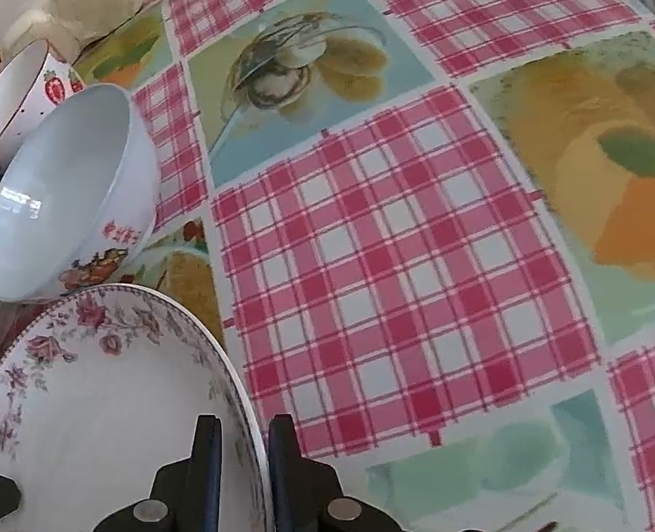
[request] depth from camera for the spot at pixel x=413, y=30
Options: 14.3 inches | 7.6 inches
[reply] 7.6 inches
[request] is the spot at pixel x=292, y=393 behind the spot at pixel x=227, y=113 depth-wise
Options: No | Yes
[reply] No
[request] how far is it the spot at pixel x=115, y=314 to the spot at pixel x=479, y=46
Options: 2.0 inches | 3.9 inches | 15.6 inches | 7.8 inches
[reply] 7.8 inches
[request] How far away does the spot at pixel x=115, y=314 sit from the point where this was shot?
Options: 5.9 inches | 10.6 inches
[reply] 5.9 inches
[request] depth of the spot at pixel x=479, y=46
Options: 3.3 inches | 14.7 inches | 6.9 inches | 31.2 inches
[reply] 6.9 inches
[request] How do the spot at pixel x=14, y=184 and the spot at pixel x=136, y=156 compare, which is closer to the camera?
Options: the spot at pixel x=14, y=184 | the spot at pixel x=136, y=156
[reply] the spot at pixel x=136, y=156
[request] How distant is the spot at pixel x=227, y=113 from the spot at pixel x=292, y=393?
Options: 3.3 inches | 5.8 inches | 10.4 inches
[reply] 5.8 inches
